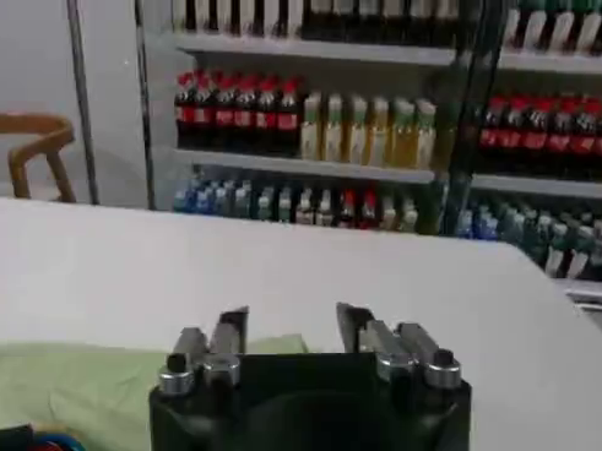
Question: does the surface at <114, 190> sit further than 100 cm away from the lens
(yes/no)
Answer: Yes

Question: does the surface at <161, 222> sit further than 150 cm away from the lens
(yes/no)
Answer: No

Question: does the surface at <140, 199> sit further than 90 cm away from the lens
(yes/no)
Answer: Yes

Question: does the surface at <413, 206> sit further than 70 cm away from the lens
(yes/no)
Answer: Yes

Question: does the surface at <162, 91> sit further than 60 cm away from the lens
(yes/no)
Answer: Yes

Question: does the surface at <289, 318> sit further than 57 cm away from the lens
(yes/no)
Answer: No

